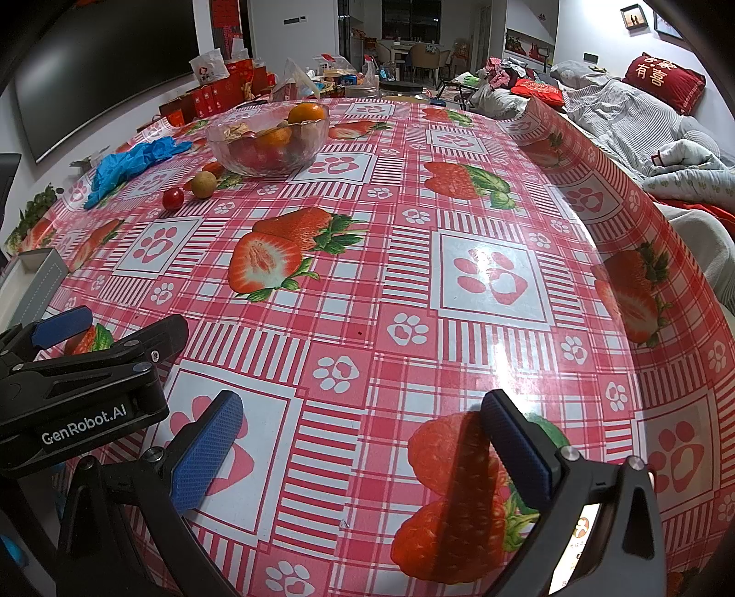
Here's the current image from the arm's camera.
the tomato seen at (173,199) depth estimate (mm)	202
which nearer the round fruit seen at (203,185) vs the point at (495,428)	point at (495,428)
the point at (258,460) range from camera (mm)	99
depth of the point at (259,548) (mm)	76
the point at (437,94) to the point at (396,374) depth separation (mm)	1561
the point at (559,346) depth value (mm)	126
